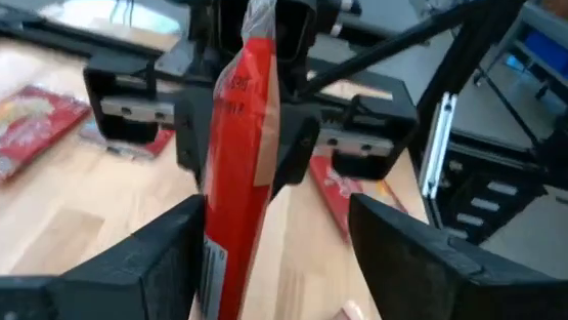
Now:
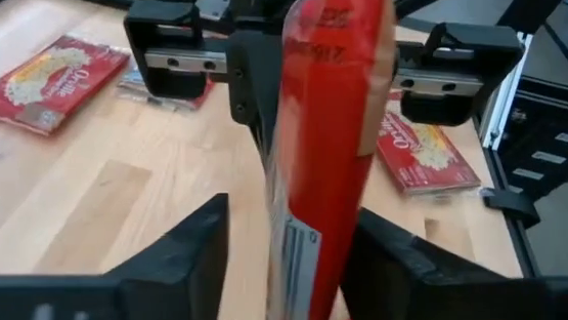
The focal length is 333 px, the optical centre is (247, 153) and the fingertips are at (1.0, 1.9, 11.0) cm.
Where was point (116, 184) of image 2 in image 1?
[67, 231]
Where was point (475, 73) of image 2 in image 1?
[386, 137]
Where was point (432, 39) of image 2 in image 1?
[350, 107]
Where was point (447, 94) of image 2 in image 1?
[366, 153]
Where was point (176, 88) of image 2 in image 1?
[128, 134]
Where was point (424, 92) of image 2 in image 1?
[347, 151]
